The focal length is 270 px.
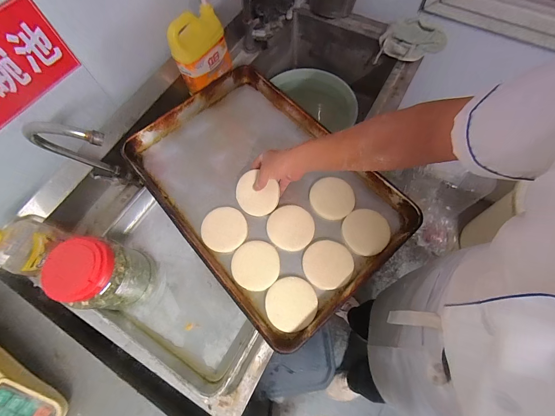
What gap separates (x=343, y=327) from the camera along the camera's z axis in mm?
1273

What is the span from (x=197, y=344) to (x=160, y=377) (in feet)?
0.296

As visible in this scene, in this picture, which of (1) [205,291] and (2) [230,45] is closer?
(1) [205,291]

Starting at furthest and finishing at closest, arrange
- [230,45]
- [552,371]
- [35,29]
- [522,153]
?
[230,45], [35,29], [522,153], [552,371]

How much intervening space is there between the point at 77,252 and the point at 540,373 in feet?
1.977

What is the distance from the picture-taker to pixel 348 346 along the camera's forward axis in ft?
4.004

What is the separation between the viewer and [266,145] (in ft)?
2.238

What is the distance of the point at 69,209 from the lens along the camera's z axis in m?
0.688

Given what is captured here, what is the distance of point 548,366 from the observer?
0.196 metres

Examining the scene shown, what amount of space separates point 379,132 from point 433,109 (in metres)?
0.076

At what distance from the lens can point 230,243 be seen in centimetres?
58.8

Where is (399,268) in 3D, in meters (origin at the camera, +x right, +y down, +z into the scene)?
(0.633, 0.315, 1.390)

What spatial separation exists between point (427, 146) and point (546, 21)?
881 mm

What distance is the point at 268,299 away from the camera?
541 mm

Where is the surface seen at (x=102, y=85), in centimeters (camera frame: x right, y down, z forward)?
(-42.4, -29.6, 65.1)

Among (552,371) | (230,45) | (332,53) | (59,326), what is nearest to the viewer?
(552,371)

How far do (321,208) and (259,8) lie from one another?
740 mm

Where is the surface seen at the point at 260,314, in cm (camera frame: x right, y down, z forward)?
(-3.3, 21.1, 53.1)

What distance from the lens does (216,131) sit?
2.312ft

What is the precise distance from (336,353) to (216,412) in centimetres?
83.2

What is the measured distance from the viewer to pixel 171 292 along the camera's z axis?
1.989ft

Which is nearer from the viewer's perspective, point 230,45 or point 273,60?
point 230,45

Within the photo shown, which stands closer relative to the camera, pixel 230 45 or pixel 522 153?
pixel 522 153
